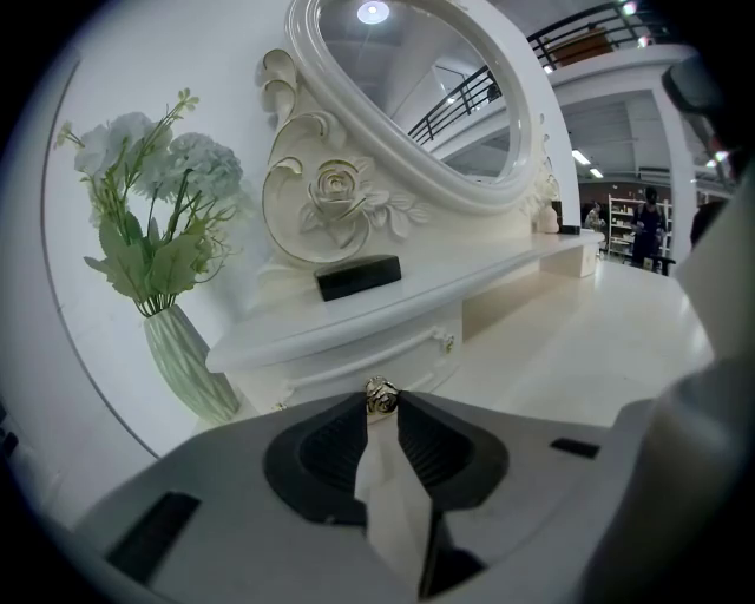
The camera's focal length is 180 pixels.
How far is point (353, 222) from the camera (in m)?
0.20
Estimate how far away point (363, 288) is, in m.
0.13
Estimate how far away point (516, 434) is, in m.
0.05
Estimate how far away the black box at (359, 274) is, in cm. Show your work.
Physical span ~ 6.2 cm
Opposite edges: (318, 287), (398, 264)
Span in the image = sqrt((398 - 318)**2 + (287 - 264)**2) = 83 px
Distance from the camera = focal length * physical span / span in the image = 180 * 6.2 / 83 = 13.4 cm
